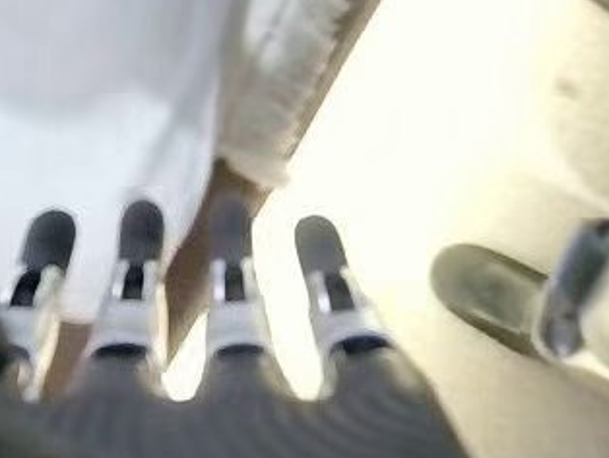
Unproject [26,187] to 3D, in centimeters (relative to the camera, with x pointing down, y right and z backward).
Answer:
(-1.8, -12.4, -26.0)

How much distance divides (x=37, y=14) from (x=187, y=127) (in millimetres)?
94

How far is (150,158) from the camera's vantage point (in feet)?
0.97

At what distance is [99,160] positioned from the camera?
0.905 feet

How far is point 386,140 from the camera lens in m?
0.53

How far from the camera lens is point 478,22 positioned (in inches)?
21.06

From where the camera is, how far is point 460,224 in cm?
52.1

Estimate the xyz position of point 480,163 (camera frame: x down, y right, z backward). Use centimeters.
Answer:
(-5.5, 13.5, -52.4)

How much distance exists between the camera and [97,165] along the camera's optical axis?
0.906ft

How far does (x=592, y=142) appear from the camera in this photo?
0.52m

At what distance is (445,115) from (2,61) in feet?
1.25

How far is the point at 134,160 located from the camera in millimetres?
288

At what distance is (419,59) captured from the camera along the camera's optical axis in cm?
53.6

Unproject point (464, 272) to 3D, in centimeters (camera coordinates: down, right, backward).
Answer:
(2.9, 11.7, -51.1)

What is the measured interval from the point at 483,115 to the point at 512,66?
0.150 feet
